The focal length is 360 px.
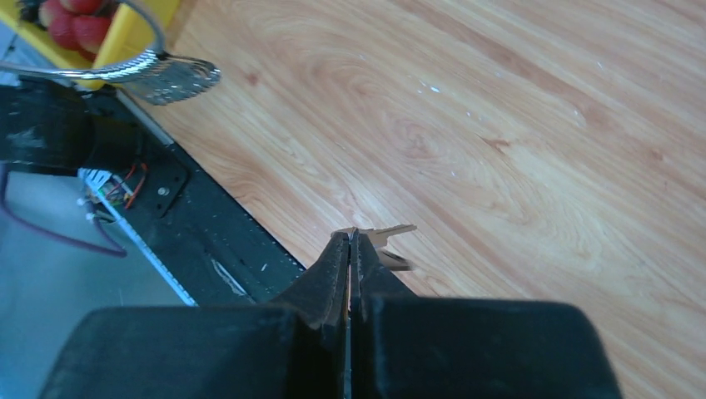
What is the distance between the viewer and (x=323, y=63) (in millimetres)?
362

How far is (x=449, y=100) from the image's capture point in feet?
1.042

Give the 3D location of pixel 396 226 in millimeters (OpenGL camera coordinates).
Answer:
(43, -26, -326)

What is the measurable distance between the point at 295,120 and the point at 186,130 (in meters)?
0.144

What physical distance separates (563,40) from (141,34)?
436 mm

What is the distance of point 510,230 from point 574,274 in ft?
0.187

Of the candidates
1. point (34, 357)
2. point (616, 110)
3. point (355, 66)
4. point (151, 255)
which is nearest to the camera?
point (616, 110)

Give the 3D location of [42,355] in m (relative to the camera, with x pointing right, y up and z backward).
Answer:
(-0.418, -0.215, -0.482)

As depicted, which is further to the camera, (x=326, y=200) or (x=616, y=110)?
(x=326, y=200)

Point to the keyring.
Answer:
(100,72)

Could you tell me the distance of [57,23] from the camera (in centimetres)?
40.0

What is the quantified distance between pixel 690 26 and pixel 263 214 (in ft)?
1.274

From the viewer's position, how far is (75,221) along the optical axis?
47.4cm

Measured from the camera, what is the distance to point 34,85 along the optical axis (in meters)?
0.316

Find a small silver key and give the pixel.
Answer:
(381, 236)

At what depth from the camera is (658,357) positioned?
0.259 m

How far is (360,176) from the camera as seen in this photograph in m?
0.343

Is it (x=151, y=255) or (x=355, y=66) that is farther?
(x=151, y=255)

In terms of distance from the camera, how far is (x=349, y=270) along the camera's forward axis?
101 mm
